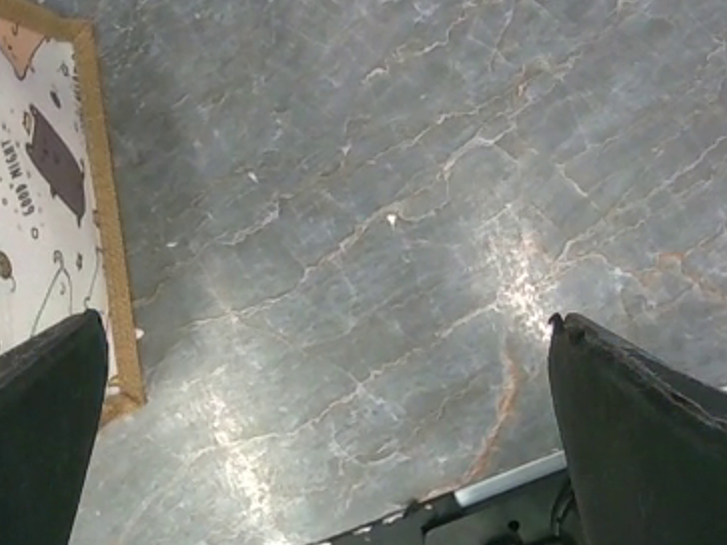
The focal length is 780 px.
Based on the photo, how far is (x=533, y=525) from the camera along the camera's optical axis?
1.399 ft

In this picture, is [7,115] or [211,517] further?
[211,517]

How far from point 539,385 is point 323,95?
19.6 cm

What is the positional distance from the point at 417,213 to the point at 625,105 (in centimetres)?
12.2

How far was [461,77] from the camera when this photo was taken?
0.41m

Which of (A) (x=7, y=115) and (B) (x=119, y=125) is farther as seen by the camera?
(B) (x=119, y=125)

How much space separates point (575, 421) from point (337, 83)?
0.31 meters

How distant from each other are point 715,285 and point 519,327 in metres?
0.10

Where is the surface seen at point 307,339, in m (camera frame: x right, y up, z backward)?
(-0.031, -0.037, -0.434)

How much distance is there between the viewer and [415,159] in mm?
420

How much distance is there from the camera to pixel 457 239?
42.3 centimetres

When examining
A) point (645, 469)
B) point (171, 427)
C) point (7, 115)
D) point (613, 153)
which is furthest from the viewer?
point (171, 427)

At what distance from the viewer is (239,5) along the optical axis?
1.367ft

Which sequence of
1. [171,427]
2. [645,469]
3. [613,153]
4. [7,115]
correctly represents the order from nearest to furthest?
[645,469]
[7,115]
[613,153]
[171,427]

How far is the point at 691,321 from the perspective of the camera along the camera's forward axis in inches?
16.51

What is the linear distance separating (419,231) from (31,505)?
0.33m

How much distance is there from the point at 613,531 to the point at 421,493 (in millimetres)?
331

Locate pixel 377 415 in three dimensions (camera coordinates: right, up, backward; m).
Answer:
(0.007, -0.079, -0.436)

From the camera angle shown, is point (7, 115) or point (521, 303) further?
point (521, 303)

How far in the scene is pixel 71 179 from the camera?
38.9 cm

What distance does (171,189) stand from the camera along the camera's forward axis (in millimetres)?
430

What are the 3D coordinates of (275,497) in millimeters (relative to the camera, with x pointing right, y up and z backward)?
(-50, -128, -445)

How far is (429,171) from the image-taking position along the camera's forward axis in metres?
0.42
